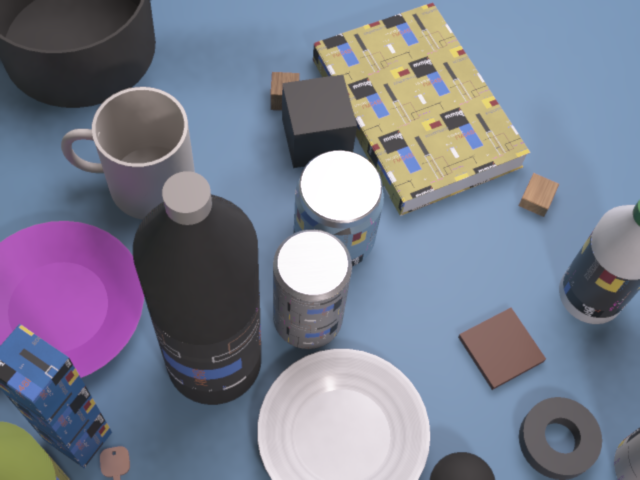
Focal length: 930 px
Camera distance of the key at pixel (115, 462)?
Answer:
32.0 inches
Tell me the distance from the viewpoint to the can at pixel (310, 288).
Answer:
30.1 inches
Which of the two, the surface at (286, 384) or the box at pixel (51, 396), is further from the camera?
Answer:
The surface at (286, 384)
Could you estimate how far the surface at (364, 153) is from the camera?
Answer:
38.2 inches
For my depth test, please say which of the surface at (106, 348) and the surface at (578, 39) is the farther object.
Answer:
The surface at (578, 39)
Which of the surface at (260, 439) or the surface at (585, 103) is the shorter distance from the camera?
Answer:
The surface at (260, 439)
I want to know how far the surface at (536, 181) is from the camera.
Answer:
37.2 inches
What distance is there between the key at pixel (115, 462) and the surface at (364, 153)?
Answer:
15.5 inches
